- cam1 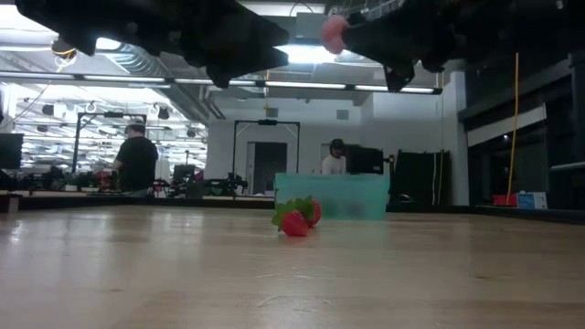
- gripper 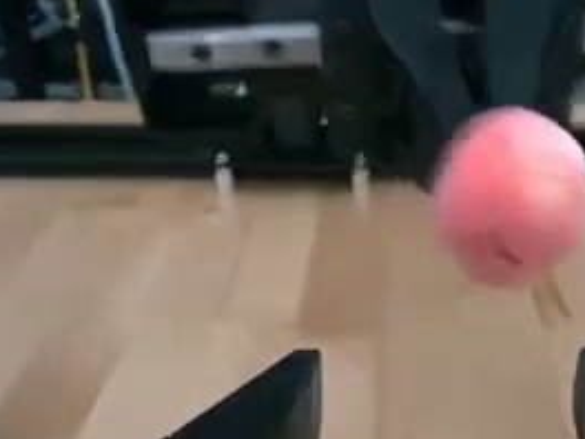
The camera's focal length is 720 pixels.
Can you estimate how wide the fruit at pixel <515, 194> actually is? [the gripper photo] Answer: ~3.1 centimetres
